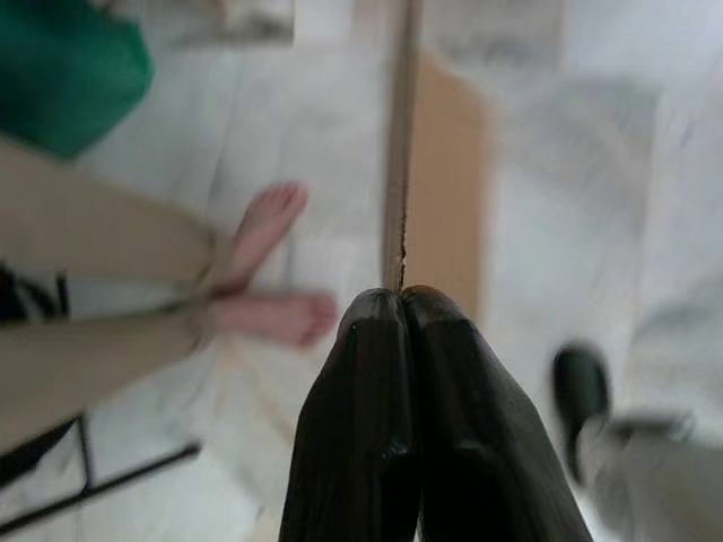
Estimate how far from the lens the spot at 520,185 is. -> 69.7 cm
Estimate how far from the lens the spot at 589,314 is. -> 65.4 cm
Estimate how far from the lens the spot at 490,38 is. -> 72.6 cm
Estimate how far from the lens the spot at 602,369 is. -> 63.3 cm
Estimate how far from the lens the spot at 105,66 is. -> 85.5 cm
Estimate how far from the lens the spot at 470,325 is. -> 7.5 cm
